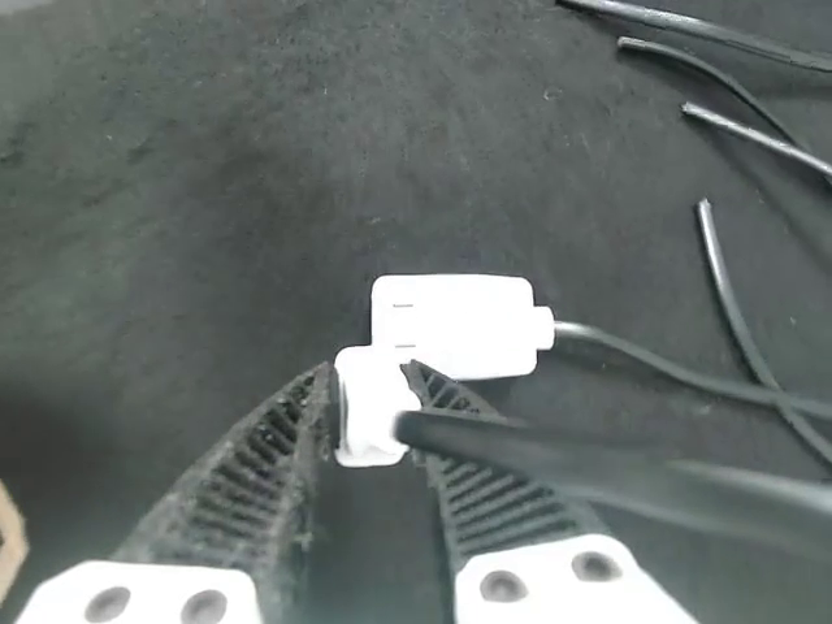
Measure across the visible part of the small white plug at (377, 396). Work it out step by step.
Real size ~ 2.5 cm
Opposite edges: (377, 347), (378, 464)
Size in the image = sqrt((378 - 377)**2 + (464 - 347)**2) = 117 px
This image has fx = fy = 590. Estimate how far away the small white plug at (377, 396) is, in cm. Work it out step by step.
Distance from the camera = focal length * real size / size in the image = 590 * 2.5 / 117 = 12.6 cm
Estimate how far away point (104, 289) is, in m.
0.18
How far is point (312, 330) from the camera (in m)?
0.19
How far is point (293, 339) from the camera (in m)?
0.18
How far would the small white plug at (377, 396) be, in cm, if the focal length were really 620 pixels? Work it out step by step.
Distance from the camera = focal length * real size / size in the image = 620 * 2.5 / 117 = 13.2 cm
